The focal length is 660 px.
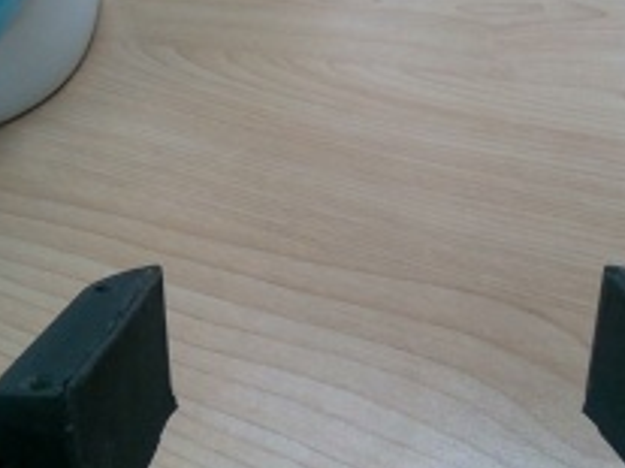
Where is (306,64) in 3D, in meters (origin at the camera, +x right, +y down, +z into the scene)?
(-0.002, -0.073, 0.289)

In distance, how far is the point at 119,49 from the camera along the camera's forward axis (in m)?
0.336

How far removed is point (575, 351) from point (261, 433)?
87 millimetres

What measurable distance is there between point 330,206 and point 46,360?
15.8 cm

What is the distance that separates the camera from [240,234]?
0.229 meters

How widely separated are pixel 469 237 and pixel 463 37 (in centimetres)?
11.0

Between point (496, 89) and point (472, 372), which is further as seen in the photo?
point (496, 89)

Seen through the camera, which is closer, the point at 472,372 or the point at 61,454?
the point at 61,454

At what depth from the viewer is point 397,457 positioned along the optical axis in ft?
0.534

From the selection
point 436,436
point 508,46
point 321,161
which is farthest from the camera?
point 508,46

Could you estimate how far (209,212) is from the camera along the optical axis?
239mm

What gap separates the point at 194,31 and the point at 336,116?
11.2 centimetres

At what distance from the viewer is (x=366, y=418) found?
0.563 ft

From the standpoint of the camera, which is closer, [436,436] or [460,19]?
[436,436]

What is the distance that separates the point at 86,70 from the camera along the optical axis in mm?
330

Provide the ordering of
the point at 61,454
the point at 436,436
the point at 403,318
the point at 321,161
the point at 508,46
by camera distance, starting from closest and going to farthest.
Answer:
the point at 61,454 → the point at 436,436 → the point at 403,318 → the point at 321,161 → the point at 508,46

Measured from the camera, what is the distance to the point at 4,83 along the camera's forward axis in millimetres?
300

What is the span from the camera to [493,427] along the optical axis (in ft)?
0.533

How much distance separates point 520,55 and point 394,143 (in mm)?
66

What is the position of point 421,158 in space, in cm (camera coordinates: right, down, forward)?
(3.8, -2.6, 23.3)

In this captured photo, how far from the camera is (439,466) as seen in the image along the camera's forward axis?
159mm

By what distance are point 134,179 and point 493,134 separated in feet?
0.453

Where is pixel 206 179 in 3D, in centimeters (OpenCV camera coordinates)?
(-4.0, -2.0, 25.2)
